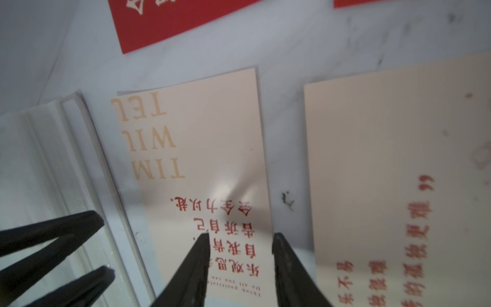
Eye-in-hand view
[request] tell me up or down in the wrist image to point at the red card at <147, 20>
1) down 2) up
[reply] 2
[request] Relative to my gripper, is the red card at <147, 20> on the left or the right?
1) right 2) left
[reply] 2
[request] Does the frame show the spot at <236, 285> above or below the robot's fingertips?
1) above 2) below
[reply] 2
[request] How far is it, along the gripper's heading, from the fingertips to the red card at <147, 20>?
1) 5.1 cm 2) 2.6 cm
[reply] 1
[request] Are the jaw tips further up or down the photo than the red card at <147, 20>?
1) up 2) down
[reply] 2
